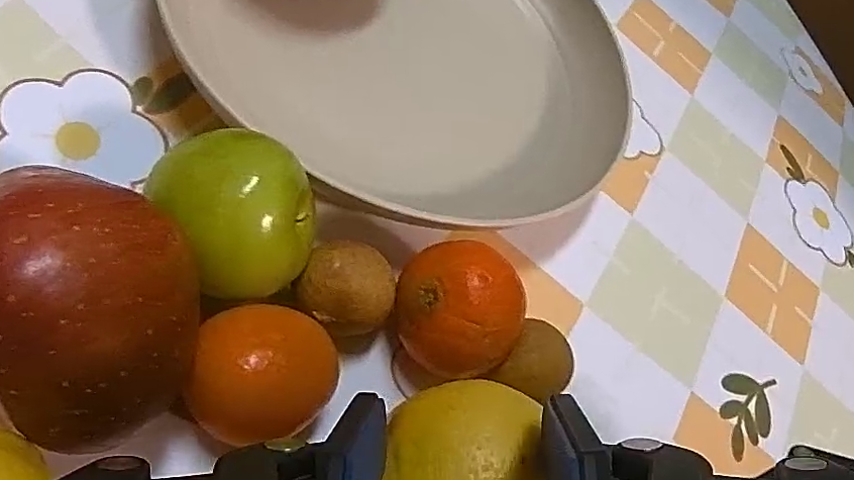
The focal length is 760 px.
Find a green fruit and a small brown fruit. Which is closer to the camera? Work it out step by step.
Green fruit: at (236, 192), depth ≈ 17.8 cm
Small brown fruit: at (349, 287), depth ≈ 20.3 cm
Compare the depths: 17.8 < 20.3
Closer: green fruit
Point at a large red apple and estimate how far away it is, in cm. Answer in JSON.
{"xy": [69, 292], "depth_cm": 13.1}
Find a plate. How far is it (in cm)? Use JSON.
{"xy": [455, 87], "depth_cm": 29.1}
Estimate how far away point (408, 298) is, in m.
0.211
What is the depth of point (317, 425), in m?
0.204
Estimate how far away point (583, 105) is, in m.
0.308
